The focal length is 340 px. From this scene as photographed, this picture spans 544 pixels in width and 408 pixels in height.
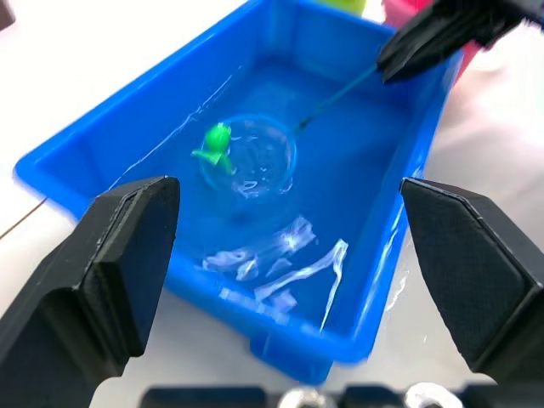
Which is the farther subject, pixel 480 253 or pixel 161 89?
pixel 161 89

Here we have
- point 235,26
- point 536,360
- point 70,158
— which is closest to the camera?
point 536,360

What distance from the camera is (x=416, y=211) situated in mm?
91

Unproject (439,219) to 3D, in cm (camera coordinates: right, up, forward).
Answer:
(4.0, -0.4, 7.9)

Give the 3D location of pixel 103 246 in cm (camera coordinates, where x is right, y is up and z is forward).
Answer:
(-3.0, -0.8, 5.9)

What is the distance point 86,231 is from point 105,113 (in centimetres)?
15.6

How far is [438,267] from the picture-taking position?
3.11 inches

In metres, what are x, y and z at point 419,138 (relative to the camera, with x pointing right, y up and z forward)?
(0.100, 0.044, 0.221)

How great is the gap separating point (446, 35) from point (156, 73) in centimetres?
19.5

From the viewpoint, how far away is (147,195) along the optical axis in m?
0.072

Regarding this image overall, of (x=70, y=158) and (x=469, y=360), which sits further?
(x=70, y=158)

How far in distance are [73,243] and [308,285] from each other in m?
0.164

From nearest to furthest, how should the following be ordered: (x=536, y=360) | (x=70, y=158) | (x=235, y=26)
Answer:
(x=536, y=360) → (x=70, y=158) → (x=235, y=26)

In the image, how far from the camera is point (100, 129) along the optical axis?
194 mm

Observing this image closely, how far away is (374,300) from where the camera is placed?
148 mm

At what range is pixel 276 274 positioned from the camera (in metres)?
0.209

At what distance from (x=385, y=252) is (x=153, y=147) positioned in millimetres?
177

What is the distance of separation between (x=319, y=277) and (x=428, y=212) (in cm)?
13.3

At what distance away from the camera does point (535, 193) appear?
0.323 m

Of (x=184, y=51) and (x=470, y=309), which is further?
(x=184, y=51)

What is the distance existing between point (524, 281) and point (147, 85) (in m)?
0.220

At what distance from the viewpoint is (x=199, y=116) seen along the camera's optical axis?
0.904 ft

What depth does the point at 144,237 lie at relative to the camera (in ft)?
0.223
